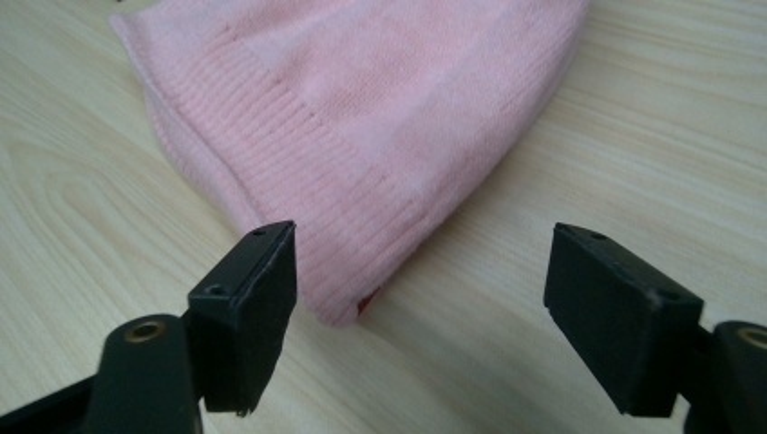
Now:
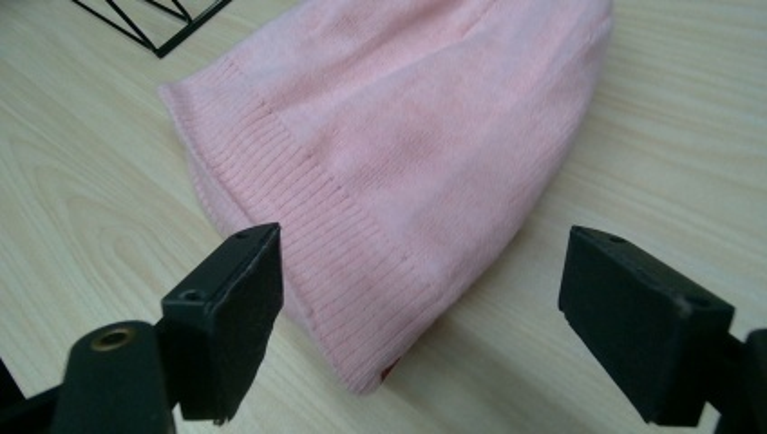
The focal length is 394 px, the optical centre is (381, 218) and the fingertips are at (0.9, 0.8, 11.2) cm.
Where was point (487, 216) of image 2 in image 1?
[476, 125]
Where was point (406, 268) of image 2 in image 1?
[385, 188]
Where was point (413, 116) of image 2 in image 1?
[393, 35]
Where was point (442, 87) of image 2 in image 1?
[424, 3]
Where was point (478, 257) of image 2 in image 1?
[467, 170]
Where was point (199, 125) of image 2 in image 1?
[157, 55]
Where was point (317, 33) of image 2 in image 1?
out of view
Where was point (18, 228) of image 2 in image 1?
out of view
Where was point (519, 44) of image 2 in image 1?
out of view
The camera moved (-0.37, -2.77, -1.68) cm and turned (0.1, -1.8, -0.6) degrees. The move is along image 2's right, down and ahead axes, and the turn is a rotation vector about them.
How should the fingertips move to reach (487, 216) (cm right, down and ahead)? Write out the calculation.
Same point in image 1: (476, 125)
Lens distortion: small
With the camera's turn undone = (476, 125) rotated by (-0.1, 1.8, 0.6) degrees = (490, 126)
Parallax in y = 126 - 216 = -90 px
Pixels from centre = 126 - 218 = -92 px
Depth = (focal length · move down - pixels from centre · move ahead) / parallax = (394 · (-2.77) - (-92) · (-1.68)) / (-90) = (-1091.38 - 154.56) / (-90) = -1245.94 / (-90) = 13.8 cm
Right of the camera = (x - centre x) · depth / focal length = (487 - 381) · 13.8 / 394 = 3.7 cm
Down from the camera = (y - centre y) · depth / focal length = (216 - 218) · 13.8 / 394 = -0.1 cm
Offset = (right, down, depth) - fingertips = (3.7, -0.1, 13.8) - (0.9, 0.8, 11.2) = (2.8, -0.9, 2.6) cm
Between the fingers? no
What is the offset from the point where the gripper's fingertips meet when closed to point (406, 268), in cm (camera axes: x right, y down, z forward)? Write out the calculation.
Same point in image 1: (385, 188)
Lens distortion: small
With the camera's turn undone = (385, 188) rotated by (-0.1, 1.8, 0.6) degrees = (398, 189)
Parallax in y = 189 - 268 = -79 px
Pixels from centre = 189 - 218 = -29 px
Depth = (focal length · move down - pixels from centre · move ahead) / parallax = (394 · (-2.77) - (-29) · (-1.68)) / (-79) = (-1091.38 - 48.72) / (-79) = -1140.1 / (-79) = 14.4 cm
Right of the camera = (x - centre x) · depth / focal length = (406 - 381) · 14.4 / 394 = 0.9 cm
Down from the camera = (y - centre y) · depth / focal length = (268 - 218) · 14.4 / 394 = 1.8 cm
Offset = (right, down, depth) - fingertips = (0.9, 1.8, 14.4) - (0.9, 0.8, 11.2) = (0.0, 1.0, 3.2) cm
Between the fingers? no
